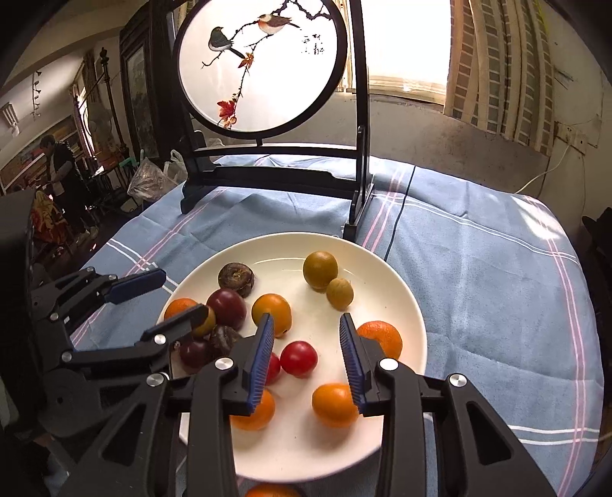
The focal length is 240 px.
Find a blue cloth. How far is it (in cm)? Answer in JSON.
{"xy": [477, 267], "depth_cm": 25.8}
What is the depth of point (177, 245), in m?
0.33
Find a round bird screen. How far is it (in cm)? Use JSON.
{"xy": [263, 64], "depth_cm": 24.8}
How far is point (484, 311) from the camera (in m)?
0.21
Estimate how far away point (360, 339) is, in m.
0.10
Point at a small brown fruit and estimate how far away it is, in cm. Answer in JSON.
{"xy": [339, 292], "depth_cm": 22.1}
